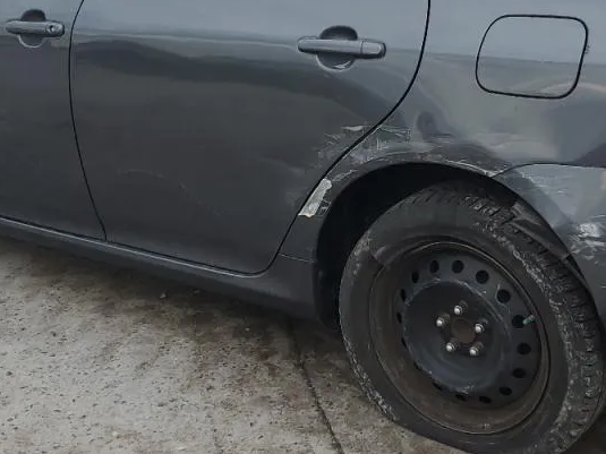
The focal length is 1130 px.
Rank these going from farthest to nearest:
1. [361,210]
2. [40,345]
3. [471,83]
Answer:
1. [40,345]
2. [361,210]
3. [471,83]

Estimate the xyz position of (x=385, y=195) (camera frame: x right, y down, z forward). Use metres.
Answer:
(0.21, -0.08, 2.88)

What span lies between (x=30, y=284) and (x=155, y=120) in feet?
3.93

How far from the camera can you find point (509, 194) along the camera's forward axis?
258 centimetres

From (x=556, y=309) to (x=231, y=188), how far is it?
0.96 metres

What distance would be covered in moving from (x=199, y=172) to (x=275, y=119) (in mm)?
332

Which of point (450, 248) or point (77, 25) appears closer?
point (450, 248)

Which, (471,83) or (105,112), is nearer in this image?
(471,83)

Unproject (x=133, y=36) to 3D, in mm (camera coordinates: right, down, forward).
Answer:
(-467, -525, 3110)

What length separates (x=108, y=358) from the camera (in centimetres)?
349

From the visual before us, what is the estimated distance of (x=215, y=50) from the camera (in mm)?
2942

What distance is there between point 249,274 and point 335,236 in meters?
0.31

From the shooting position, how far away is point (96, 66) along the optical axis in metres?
3.20

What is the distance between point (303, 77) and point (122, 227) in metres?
0.88

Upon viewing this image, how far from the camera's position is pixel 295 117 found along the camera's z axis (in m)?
2.82

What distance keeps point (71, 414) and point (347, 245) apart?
0.91m

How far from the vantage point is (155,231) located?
3291 mm

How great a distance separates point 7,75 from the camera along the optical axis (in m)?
3.45

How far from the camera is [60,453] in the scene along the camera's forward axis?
119 inches

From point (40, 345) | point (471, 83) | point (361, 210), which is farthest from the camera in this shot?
point (40, 345)

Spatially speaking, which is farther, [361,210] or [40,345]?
[40,345]

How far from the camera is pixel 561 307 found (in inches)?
99.6

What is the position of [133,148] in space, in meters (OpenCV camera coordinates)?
(-0.48, -0.22, 3.20)
